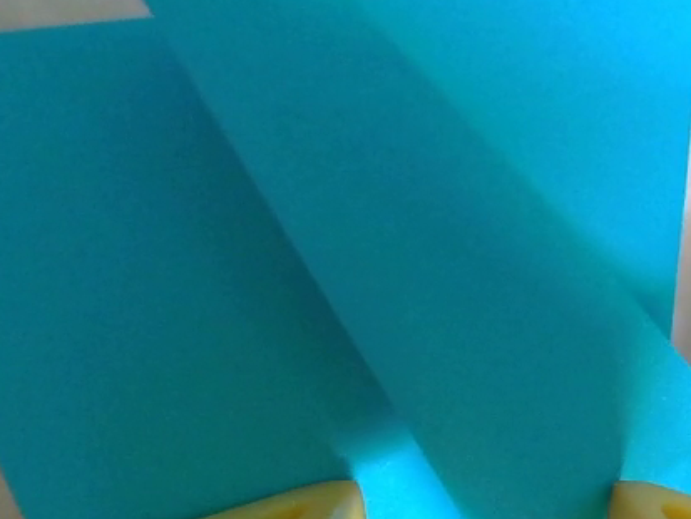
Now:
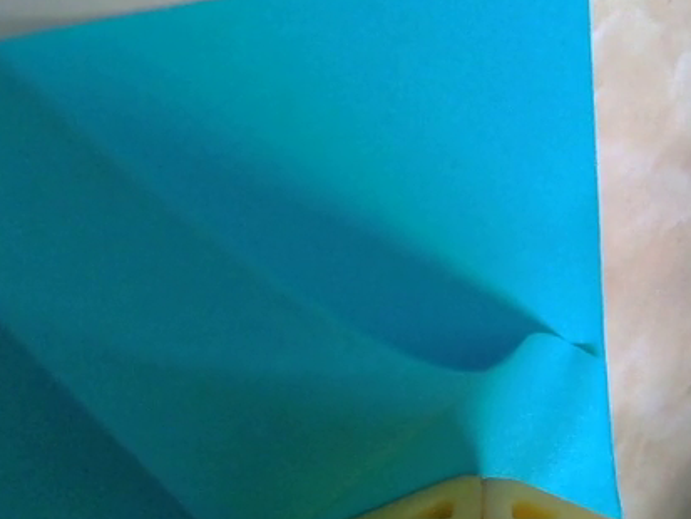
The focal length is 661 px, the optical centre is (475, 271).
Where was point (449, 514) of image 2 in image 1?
on the gripper
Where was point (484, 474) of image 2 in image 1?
moved
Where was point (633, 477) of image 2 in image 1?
hidden
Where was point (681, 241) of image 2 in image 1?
out of view
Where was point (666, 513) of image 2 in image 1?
out of view
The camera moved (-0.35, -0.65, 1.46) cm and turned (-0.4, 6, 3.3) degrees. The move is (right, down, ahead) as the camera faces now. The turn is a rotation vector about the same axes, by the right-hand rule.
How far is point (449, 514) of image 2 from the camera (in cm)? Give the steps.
Same point in image 1: it moves with the camera, so can't triangulate
Depth by eye ≈ 8.0 cm
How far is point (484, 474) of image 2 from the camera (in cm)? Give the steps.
Same point in image 1: it moved, so can't triangulate
Depth by eye ≈ 8.9 cm
